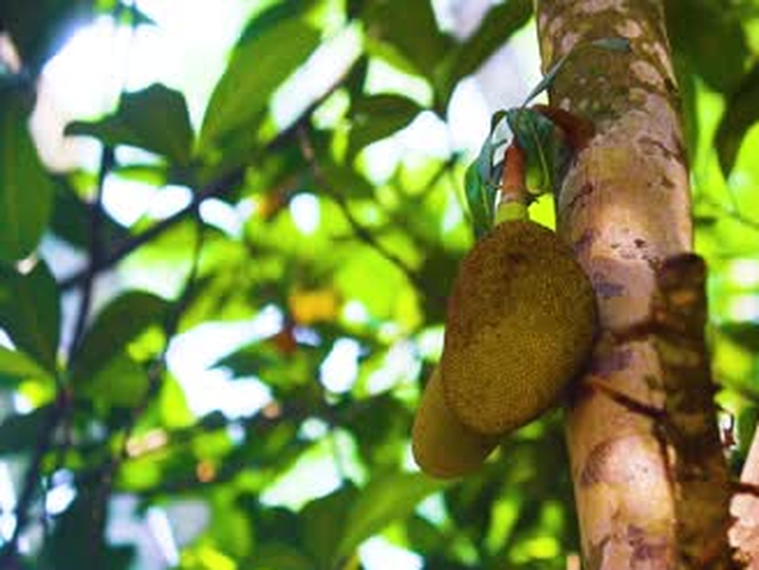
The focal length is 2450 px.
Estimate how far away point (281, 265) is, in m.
4.284
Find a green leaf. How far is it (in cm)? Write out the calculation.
Position in the image: (146, 123)
Opposite edges: (70, 123), (190, 126)
Apparent size = sqrt((190 - 70)^2 + (126 - 123)^2) = 120 px
True size ≈ 15.8 cm
Depth = focal length * true size / apparent size = 2450 * 15.8 / 120 = 322.6 cm
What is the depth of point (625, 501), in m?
2.196
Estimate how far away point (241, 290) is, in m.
4.223
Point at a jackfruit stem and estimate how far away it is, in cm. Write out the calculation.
Position in the image: (514, 186)
Opposite edges: (512, 218), (514, 142)
Apparent size = sqrt((514 - 512)^2 + (218 - 142)^2) = 76 px
True size ≈ 7.7 cm
Depth = focal length * true size / apparent size = 2450 * 7.7 / 76 = 248.2 cm
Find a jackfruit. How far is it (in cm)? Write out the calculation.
Position in the image: (514, 327)
Opposite edges: (487, 434), (540, 225)
Apparent size = sqrt((540 - 487)^2 + (434 - 225)^2) = 216 px
True size ≈ 20.3 cm
Depth = focal length * true size / apparent size = 2450 * 20.3 / 216 = 230.3 cm
